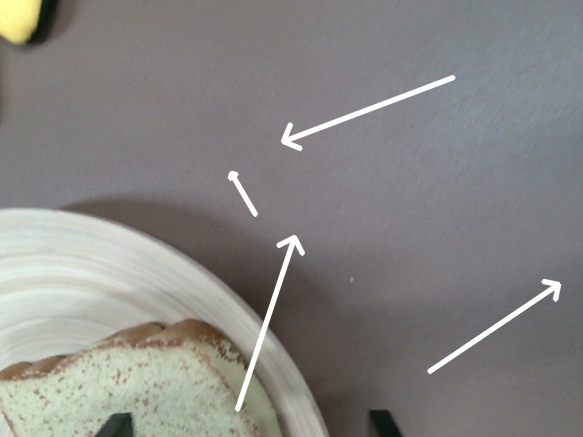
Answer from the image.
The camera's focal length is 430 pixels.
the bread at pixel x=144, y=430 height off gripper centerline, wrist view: Down 0.018 m
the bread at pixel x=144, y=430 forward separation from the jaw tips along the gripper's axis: 0.027 m
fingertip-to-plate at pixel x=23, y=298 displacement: Left 0.117 m / up 0.038 m / forward 0.055 m
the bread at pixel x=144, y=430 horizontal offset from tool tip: Left 0.050 m
